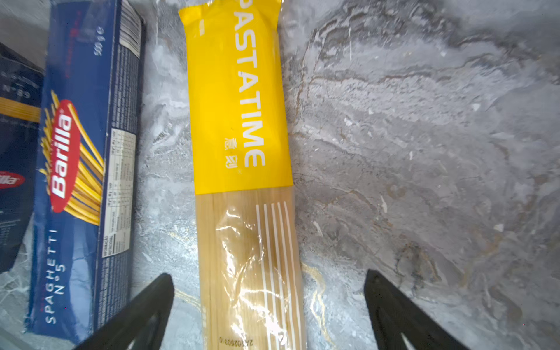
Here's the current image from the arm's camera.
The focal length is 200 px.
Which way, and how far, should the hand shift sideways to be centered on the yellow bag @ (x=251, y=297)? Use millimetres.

9 mm to the left.

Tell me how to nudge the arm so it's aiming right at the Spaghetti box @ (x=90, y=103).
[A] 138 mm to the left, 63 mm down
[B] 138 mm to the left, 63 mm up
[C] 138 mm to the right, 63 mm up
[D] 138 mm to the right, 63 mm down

B

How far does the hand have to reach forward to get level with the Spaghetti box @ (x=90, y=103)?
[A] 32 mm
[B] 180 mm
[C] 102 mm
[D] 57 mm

C

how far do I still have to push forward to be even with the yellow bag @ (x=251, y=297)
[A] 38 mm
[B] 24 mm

B

